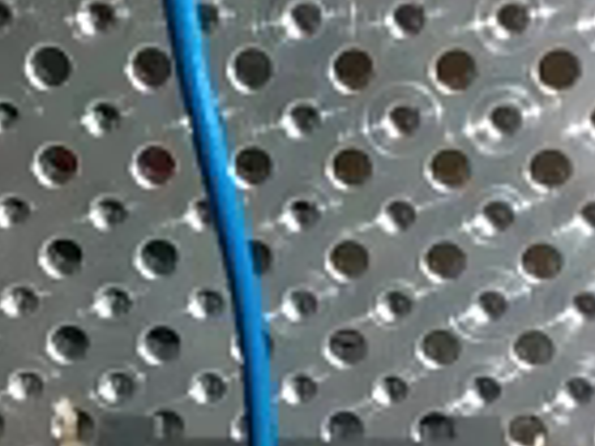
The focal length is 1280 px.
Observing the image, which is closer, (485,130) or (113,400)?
(485,130)

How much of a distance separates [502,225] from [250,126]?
0.056 metres

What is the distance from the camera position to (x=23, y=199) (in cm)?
26.6

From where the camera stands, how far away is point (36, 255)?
0.269 m

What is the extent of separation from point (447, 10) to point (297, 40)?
0.097 feet

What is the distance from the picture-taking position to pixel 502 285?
271mm

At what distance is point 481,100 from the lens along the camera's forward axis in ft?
0.847

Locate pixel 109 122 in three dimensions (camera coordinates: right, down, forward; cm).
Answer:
(-3.9, -2.0, 26.5)

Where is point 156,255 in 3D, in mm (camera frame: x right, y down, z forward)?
(-30, 7, 275)

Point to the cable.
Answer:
(216, 126)

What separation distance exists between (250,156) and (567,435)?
93 mm

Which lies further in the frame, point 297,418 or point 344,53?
point 297,418

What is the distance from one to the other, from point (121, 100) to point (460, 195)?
7.1 cm

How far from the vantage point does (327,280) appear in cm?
27.1

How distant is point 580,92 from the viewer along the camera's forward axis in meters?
0.258

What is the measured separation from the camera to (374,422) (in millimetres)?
282

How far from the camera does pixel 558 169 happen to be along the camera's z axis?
26.5 cm
